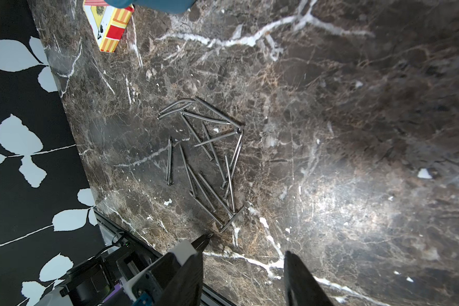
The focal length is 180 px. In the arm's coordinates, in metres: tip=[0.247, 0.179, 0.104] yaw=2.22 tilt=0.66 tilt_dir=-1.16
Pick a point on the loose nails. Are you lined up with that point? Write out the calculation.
Loose nails: pixel (217, 161)
Spot straight below the gripper: (300, 192)
Gap right in the image ≈ -0.100 m
Gap up in the image ≈ 0.009 m
Image right, in the arm's axes = (cos(yaw), sin(yaw)) = (cos(2.22), sin(2.22)) = (-0.605, 0.797)
Image up, in the arm's axes = (-sin(yaw), cos(yaw)) = (-0.797, -0.605)
Move = gap right * image right + gap up * image up = -0.100 * (-0.605, 0.797) + 0.009 * (-0.797, -0.605) = (0.053, -0.085) m
Target = tip + move = (0.247, 0.179) + (0.053, -0.085) = (0.300, 0.094) m
Length of the move = sqrt(0.053^2 + (-0.085)^2) = 0.100 m
Lined up (within 0.02 m)? 0.100 >= 0.02, so no
